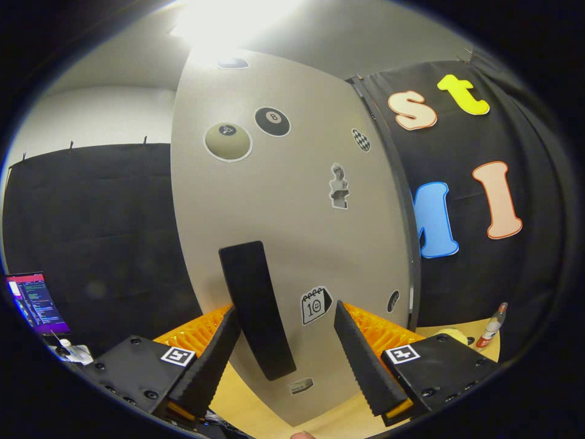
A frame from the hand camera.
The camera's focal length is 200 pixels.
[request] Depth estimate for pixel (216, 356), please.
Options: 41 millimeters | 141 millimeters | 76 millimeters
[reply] 76 millimeters
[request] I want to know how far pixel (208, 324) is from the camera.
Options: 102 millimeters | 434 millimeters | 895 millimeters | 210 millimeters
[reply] 102 millimeters
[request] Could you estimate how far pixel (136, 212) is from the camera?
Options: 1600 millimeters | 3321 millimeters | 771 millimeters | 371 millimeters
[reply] 771 millimeters
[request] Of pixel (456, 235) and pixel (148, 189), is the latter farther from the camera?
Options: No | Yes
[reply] Yes
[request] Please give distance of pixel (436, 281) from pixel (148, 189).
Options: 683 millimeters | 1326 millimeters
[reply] 1326 millimeters
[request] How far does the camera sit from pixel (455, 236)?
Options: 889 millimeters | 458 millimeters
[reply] 458 millimeters
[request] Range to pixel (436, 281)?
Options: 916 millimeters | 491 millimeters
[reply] 491 millimeters
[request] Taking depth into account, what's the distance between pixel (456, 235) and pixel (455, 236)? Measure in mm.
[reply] 6 millimeters.
